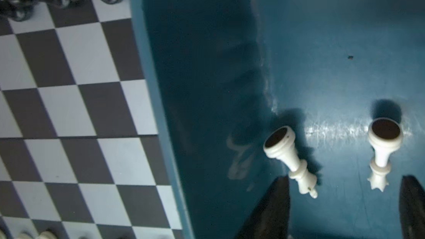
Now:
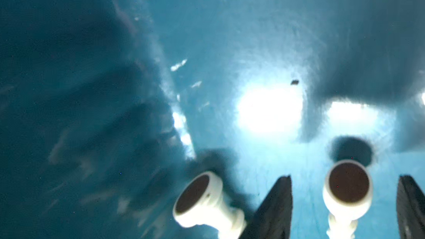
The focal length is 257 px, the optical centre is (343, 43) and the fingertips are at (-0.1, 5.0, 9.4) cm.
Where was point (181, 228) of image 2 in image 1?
[267, 158]
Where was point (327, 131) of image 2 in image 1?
[370, 96]
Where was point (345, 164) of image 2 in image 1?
[382, 119]
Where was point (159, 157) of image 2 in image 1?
[256, 110]
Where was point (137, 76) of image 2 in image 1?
[253, 51]
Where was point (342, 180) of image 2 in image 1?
[381, 127]
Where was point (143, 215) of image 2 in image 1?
[241, 149]
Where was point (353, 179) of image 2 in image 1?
[389, 126]
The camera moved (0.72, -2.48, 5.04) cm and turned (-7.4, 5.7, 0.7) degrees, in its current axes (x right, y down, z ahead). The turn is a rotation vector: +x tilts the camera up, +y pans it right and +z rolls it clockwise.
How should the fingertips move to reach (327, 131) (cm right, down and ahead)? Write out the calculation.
Same point in image 1: (370, 96)
Lens distortion: small
With the camera's turn undone = (370, 96) rotated by (7.4, -5.7, -0.7) degrees = (344, 62)
Shift in y = 62 - 131 = -69 px
Pixels from centre = 62 - 43 = 19 px
Depth = (focal length * move down - pixels from centre * move ahead) / shift = (257 * (-2.48) - 19 * 5.04) / (-69) = (-637.36 - 95.76) / (-69) = -733.12 / (-69) = 10.6 cm
Right of the camera ~ -0.7 cm
Down from the camera ~ 3.4 cm
Offset = (right, down, depth) - fingertips = (-0.7, 3.4, 10.6) - (-0.1, 5.0, 9.4) = (-0.6, -1.6, 1.2) cm
Between the fingers? no
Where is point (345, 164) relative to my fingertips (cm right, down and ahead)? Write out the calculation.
Same point in image 1: (382, 119)
Lens distortion: small
With the camera's turn undone = (382, 119) rotated by (7.4, -5.7, -0.7) degrees = (356, 83)
Shift in y = 83 - 164 = -81 px
Pixels from centre = 83 - 43 = 40 px
Depth = (focal length * move down - pixels from centre * move ahead) / shift = (257 * (-2.48) - 40 * 5.04) / (-81) = (-637.36 - 201.6) / (-81) = -838.96 / (-81) = 10.4 cm
Right of the camera ~ 0.1 cm
Down from the camera ~ 4.6 cm
Offset = (right, down, depth) - fingertips = (0.1, 4.6, 10.4) - (-0.1, 5.0, 9.4) = (0.2, -0.4, 1.0) cm
Between the fingers? maybe
